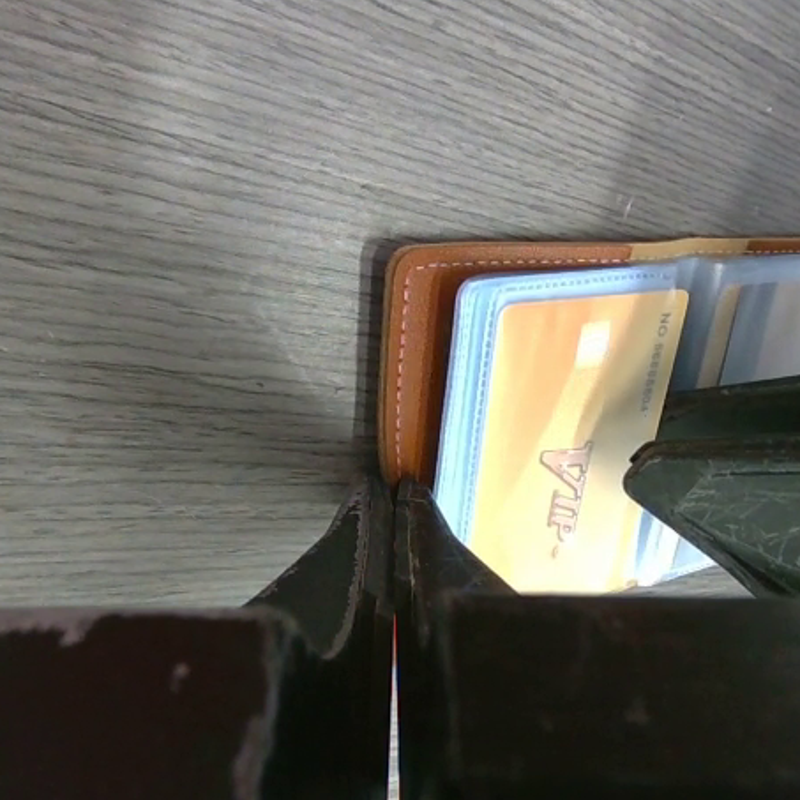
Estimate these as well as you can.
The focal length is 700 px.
Query: Sweeping the tan credit card at 583,364 closer to the leather at 426,276: fingers go on which side of the tan credit card at 583,364, right or left, in the camera view?
Result: right
Query: If the wrist turned the camera away from the tan credit card at 583,364, would it be turning right or left?
Result: left
